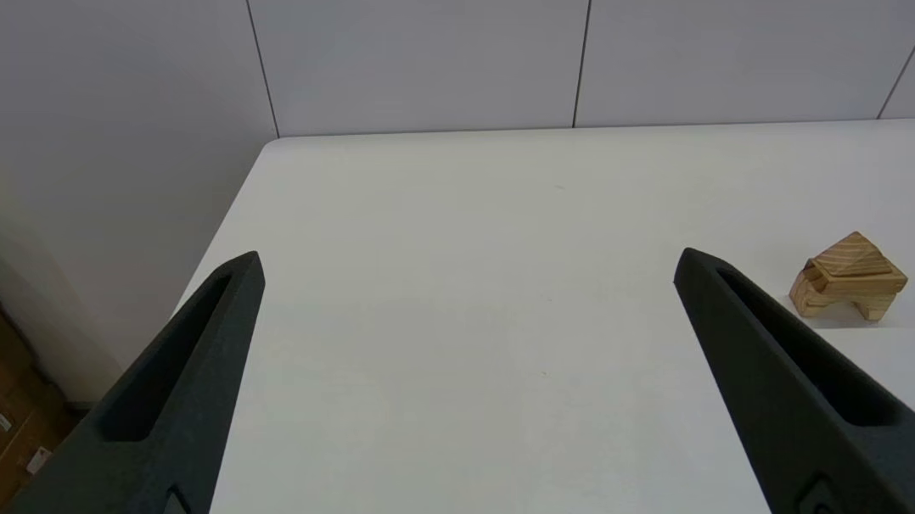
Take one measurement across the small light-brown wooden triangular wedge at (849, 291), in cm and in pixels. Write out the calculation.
Actual size ≈ 7.5 cm
Endpoints: (814, 257), (879, 320)
Size in pixels = √((879 - 814)² + (320 - 257)²) = 91 px
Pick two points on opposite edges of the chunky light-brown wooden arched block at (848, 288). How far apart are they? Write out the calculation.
Actual size ≈ 7.5 cm
Endpoints: (811, 258), (882, 316)
Size in pixels = √((882 - 811)² + (316 - 258)²) = 92 px
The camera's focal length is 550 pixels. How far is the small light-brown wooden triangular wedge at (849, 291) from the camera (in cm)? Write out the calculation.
Depth = focal length × actual size / size in pixels = 550 × 7.5 / 91 = 45.3 cm
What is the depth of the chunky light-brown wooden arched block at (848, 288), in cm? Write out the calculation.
Depth = focal length × actual size / size in pixels = 550 × 7.5 / 92 = 44.8 cm
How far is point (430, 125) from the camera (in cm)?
73.5
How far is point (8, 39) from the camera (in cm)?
65.6
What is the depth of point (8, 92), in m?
0.699
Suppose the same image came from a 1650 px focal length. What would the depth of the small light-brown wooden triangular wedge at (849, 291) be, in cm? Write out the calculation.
Depth = focal length × actual size / size in pixels = 1650 × 7.5 / 91 = 136.0 cm
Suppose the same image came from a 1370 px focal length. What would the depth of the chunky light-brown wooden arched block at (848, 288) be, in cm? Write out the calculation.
Depth = focal length × actual size / size in pixels = 1370 × 7.5 / 92 = 111.7 cm
